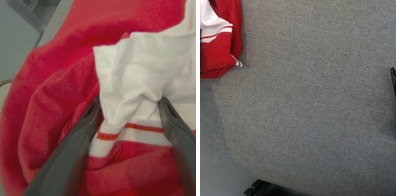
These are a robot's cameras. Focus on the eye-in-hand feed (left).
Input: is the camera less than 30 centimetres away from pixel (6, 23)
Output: no
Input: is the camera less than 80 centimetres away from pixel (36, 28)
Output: yes
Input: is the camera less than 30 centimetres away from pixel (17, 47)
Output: no
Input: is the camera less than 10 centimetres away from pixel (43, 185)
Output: yes
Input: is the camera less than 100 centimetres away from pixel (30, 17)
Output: yes
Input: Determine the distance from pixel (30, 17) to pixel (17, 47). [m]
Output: Close to 0.121 metres.
